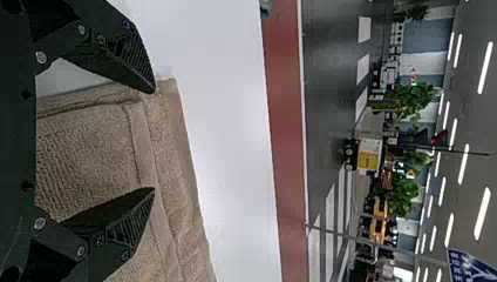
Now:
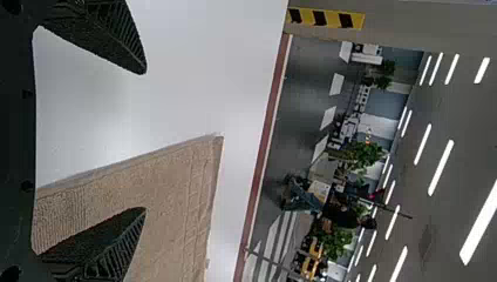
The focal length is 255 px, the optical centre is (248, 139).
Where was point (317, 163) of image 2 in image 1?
[361, 121]
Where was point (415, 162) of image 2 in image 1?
[479, 89]
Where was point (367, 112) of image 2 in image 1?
[406, 51]
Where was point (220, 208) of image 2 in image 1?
[223, 211]
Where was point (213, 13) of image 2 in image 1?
out of view
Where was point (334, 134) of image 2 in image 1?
[374, 85]
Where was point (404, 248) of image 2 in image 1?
[486, 189]
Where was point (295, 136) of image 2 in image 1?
[331, 97]
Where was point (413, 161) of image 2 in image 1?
[476, 89]
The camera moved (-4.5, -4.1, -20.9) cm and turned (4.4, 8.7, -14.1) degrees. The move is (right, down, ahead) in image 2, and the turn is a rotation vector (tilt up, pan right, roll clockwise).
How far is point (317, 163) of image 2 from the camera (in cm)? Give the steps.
Same point in image 1: (361, 121)
Lens distortion: small
With the camera's turn undone = (361, 121) rotated by (-4.4, -8.7, 14.1) degrees = (316, 163)
Parallax in x = 316 - 317 = -1 px, too small to triangulate
Depth ≈ 762.9 cm
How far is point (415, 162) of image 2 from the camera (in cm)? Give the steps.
Same point in image 1: (479, 89)
Lens distortion: small
With the camera's turn undone = (479, 89) rotated by (-4.4, -8.7, 14.1) degrees = (418, 160)
Parallax in x = 418 - 415 = 3 px, too small to triangulate
Depth ≈ 763.8 cm
